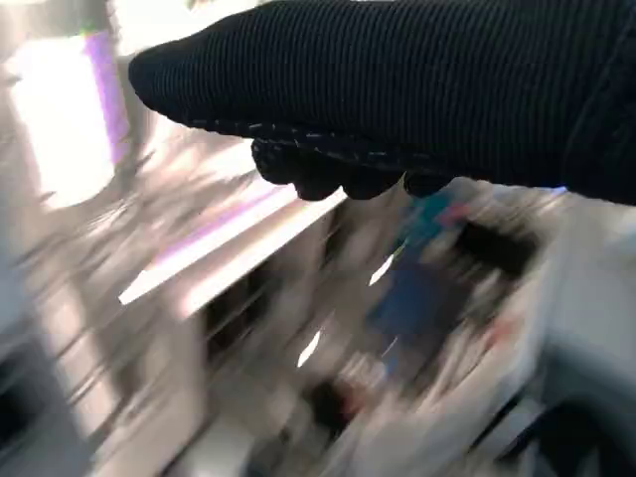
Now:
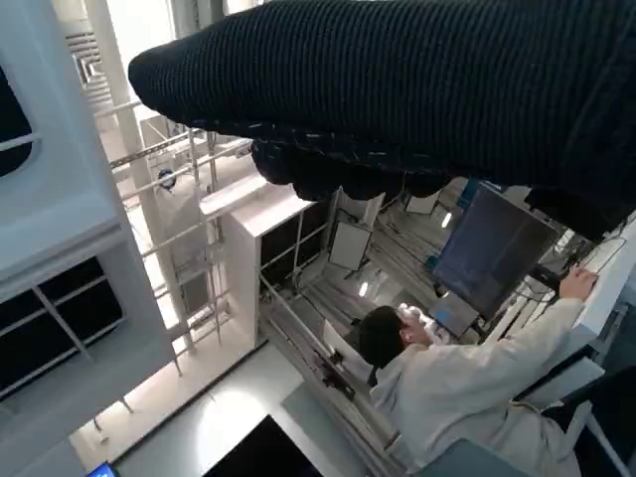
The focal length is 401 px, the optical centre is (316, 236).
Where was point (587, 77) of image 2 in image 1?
on the gripper
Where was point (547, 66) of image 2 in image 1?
on the gripper
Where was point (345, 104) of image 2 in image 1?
on the gripper
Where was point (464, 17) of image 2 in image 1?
on the gripper
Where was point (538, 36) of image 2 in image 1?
on the gripper
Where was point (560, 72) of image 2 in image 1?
on the gripper
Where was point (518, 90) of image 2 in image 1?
on the gripper
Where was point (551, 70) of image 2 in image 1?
on the gripper
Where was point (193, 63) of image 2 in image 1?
on the gripper
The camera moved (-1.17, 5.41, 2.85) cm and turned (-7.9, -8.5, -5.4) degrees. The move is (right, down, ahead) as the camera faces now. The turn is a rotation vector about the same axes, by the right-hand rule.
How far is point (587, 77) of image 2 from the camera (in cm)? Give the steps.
Match in image 1: it moves with the camera, so can't triangulate
Depth ~ 5.1 cm
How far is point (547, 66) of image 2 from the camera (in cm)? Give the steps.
Match in image 1: it moves with the camera, so can't triangulate
Depth ~ 5.3 cm
